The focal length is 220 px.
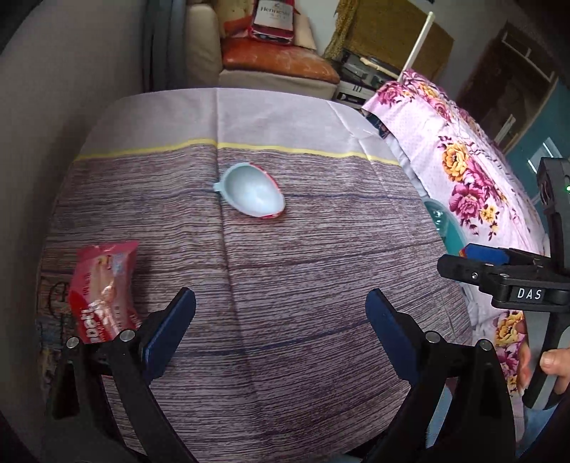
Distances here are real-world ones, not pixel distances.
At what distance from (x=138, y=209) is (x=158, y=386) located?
0.183 meters

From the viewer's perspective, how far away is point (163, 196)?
0.732 feet

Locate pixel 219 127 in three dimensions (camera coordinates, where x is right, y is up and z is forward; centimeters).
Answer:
(-9.1, 15.9, 29.9)

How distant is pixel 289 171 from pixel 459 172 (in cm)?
55.9

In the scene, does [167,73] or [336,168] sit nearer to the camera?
[336,168]

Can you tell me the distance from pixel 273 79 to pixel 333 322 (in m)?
1.084

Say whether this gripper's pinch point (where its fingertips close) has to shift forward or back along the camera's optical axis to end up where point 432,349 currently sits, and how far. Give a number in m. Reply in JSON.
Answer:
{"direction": "back", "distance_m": 0.073}

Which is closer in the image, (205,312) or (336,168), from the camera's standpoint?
(205,312)

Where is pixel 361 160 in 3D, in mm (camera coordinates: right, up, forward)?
(141, 123, 341)

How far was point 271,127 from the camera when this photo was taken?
13.07 inches

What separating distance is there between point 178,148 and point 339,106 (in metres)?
0.391

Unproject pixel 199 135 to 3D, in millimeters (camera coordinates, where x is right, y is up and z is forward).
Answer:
(-114, 139, 278)

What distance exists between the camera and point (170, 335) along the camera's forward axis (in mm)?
78

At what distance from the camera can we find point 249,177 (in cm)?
23.7

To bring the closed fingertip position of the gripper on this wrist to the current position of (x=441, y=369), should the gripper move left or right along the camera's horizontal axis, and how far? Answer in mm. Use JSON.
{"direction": "right", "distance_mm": 54}

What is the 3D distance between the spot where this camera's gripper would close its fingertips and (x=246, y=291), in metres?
0.074

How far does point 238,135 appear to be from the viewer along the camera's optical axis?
30.0 centimetres

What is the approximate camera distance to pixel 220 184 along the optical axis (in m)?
0.222

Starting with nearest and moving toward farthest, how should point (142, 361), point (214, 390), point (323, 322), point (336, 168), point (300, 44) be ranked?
point (142, 361)
point (214, 390)
point (323, 322)
point (336, 168)
point (300, 44)

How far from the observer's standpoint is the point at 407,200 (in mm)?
334

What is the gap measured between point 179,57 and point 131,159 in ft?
2.597

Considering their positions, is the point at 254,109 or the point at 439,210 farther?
the point at 439,210

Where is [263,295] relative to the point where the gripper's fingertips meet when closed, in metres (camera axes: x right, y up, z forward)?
(-0.014, -0.024, 0.067)

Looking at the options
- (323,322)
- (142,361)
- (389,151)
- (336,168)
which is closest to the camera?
(142,361)

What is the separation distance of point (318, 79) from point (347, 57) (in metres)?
0.913

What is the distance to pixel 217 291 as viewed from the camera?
0.610 feet

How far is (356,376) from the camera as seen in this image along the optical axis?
17.4cm
